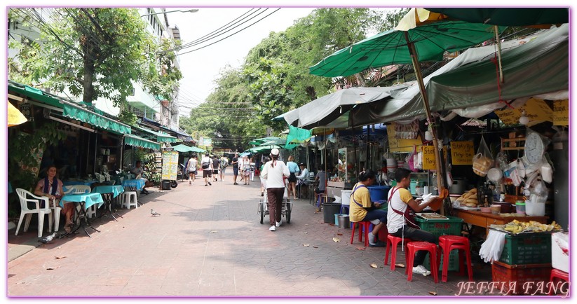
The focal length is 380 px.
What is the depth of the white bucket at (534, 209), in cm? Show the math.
Edge pixels: (525, 208), (545, 208)
Actual size ≈ 28.1 cm
Apparent size = 545 - 525 = 20 px
Depth = focal length * actual size / apparent size = 380 * 28.1 / 20 = 533.9 cm
